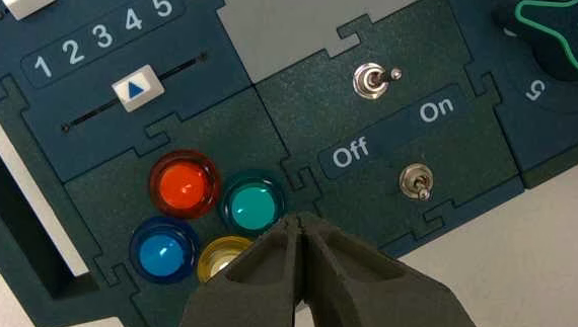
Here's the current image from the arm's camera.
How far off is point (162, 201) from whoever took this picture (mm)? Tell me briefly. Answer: The camera is separated from point (162, 201) by 201 millimeters.
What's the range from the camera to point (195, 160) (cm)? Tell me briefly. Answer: Point (195, 160) has a depth from the camera of 20.2 centimeters.
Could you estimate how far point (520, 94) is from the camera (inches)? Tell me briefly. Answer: Relative to the camera, point (520, 94) sits at a depth of 8.7 inches.
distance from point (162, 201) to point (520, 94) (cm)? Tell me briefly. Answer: The real-world distance between point (162, 201) and point (520, 94) is approximately 18.2 centimeters.
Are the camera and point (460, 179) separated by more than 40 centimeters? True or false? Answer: false
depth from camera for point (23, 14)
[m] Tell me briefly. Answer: From the lens, point (23, 14) is about 0.185 meters away.
